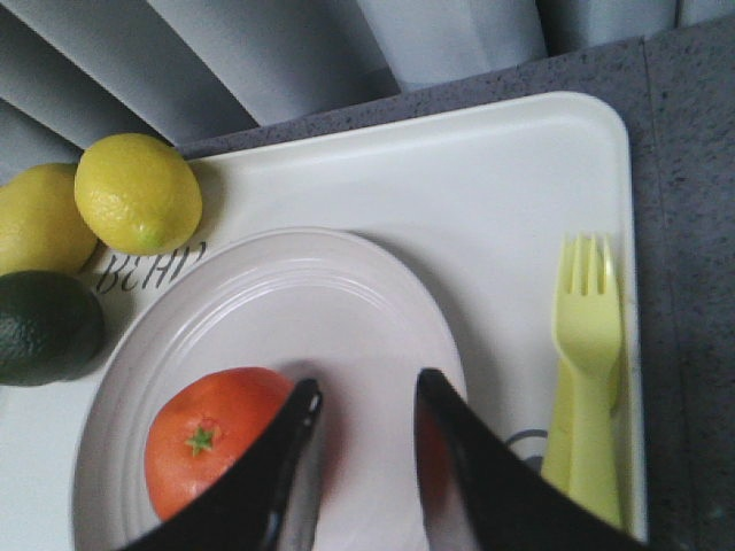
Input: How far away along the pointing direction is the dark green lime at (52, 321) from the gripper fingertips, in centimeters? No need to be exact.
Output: Approximately 17 centimeters.
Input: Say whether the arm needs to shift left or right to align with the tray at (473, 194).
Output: Right, no doubt.
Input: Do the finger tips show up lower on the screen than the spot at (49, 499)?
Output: No.
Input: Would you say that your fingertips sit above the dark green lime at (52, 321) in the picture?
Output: No.
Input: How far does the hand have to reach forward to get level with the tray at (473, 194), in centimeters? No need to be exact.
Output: I'd say 17 centimeters.
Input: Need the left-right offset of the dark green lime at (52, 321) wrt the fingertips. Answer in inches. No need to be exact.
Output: About 7 inches to the left, I think.
